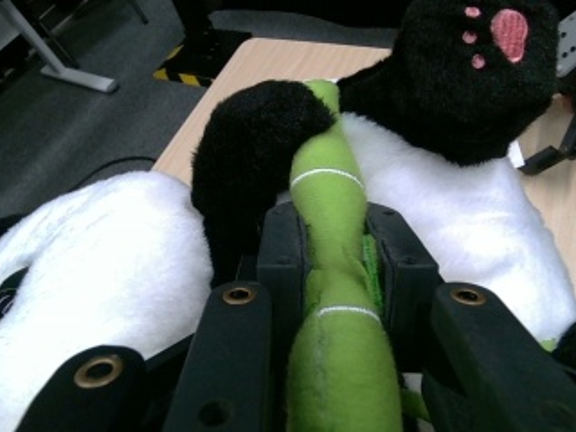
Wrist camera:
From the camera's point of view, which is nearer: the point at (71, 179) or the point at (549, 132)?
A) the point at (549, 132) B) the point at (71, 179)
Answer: A) the point at (549, 132)
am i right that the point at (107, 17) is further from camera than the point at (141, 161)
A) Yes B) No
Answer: A) Yes
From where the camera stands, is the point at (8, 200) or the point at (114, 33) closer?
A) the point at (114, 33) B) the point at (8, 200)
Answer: B) the point at (8, 200)
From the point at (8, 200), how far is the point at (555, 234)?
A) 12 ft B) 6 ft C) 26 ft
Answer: B) 6 ft
